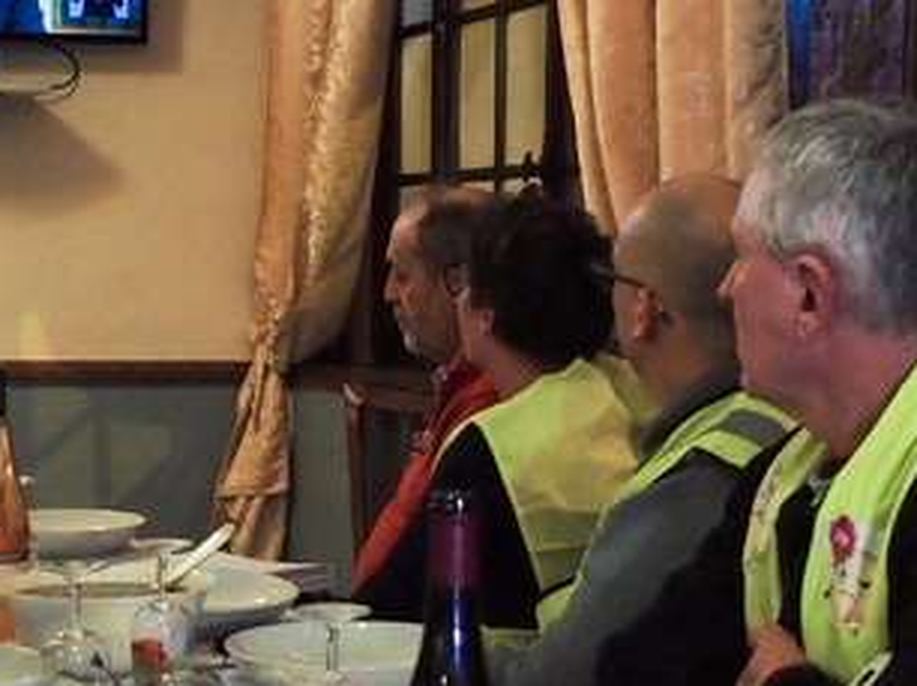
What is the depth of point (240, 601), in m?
2.369
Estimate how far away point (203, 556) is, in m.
2.254
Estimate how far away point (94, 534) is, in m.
3.012
